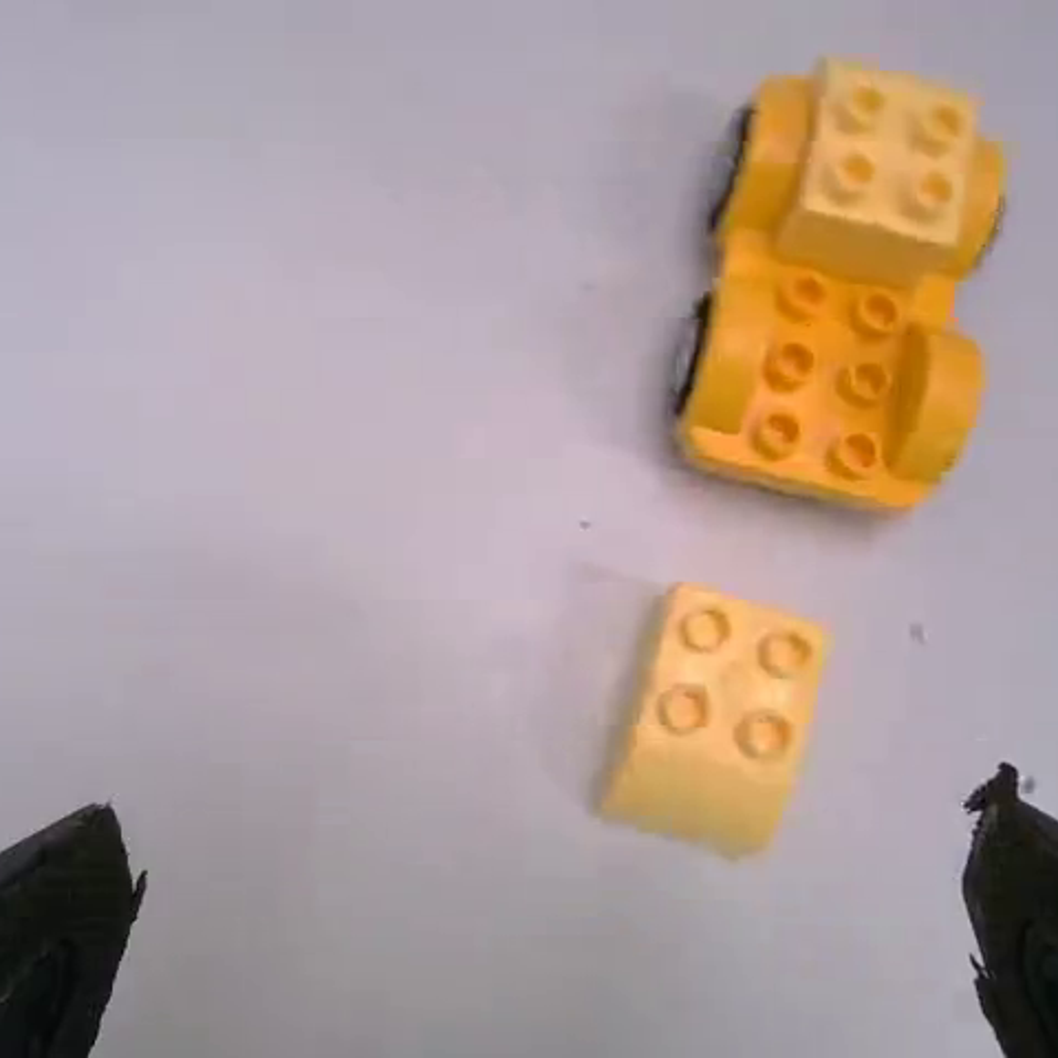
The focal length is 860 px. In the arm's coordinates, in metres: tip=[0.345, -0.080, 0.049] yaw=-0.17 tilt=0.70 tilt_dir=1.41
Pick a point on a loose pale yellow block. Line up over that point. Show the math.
Loose pale yellow block: pixel (717, 717)
Where the gripper would land: (553, 802)
Error right in the image ≈ 0.032 m
Error up in the image ≈ 0.016 m
Image right, in the arm's axes = (cos(yaw), sin(yaw)) = (cos(-0.17), sin(-0.17)) = (0.986, -0.169)
Image up, in the arm's axes = (-sin(yaw), cos(yaw)) = (0.169, 0.986)
Move = error right × image right + error up × image up = 0.032 × (0.986, -0.169) + 0.016 × (0.169, 0.986) = (0.034, 0.010) m
Target = tip + move = (0.345, -0.080) + (0.034, 0.010) = (0.379, -0.070) m
Distance to move = √(0.034² + 0.010²) = 0.035 m
Lined up before the move (within 0.02 m)? 0.035 ≥ 0.02, so no
